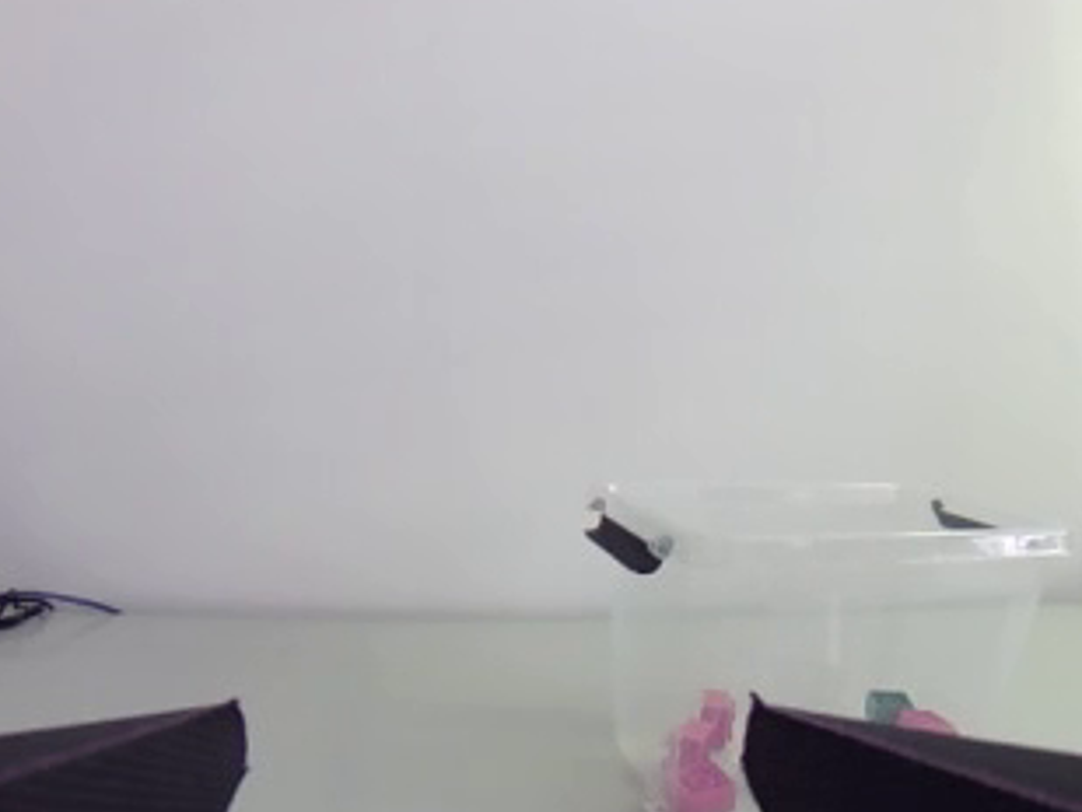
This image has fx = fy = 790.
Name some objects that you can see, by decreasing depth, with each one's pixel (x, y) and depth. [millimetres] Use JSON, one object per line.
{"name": "pink plastic toy", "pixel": [695, 743], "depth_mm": 406}
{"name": "pink plastic toy", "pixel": [719, 708], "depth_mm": 398}

